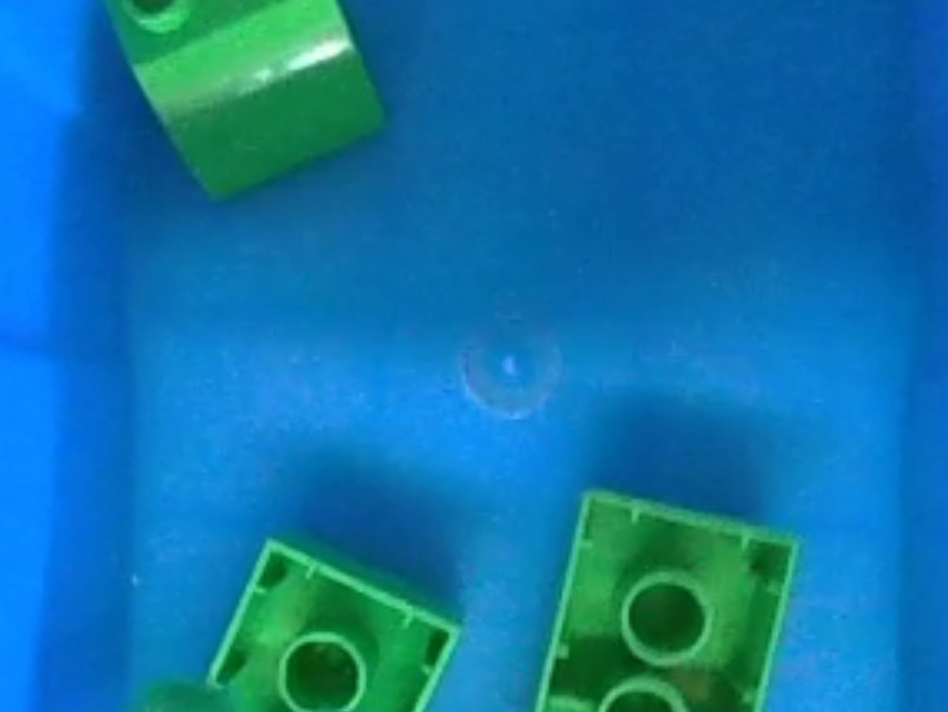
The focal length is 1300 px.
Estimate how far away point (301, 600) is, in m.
0.20
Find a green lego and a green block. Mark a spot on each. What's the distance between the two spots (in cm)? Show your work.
Green lego: pixel (676, 597), depth: about 18.9 cm
Green block: pixel (234, 31), depth: about 18.7 cm
Offset in the image plane: about 10.4 cm
Depth offset = 18.9 - 18.7 = 0.2 cm
Total distance = sqrt(offset in the image plane^2 + depth offset^2) = sqrt(10.4^2 + 0.2^2) = 10.4 cm
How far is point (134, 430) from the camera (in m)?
0.22
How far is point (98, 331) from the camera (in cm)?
20.3
